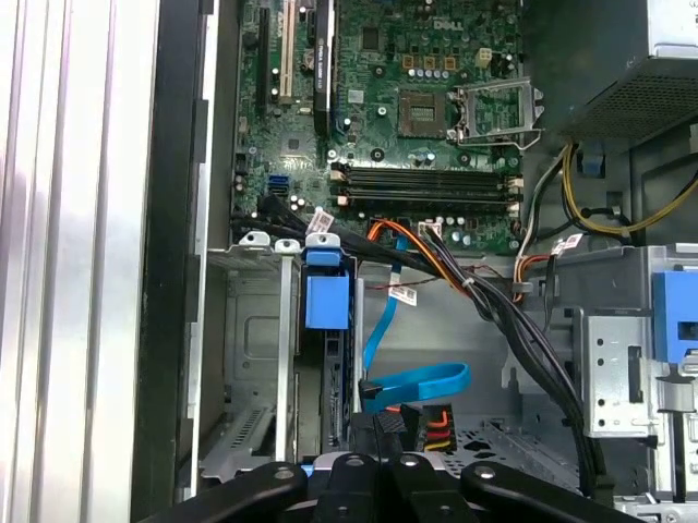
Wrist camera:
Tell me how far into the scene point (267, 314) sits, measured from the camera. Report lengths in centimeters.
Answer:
37 cm
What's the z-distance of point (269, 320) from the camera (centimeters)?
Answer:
37 cm
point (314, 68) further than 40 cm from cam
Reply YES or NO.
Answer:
NO
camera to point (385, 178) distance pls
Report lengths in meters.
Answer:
0.36 m
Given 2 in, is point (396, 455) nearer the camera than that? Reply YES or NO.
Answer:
NO
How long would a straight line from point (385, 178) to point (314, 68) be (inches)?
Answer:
4 in
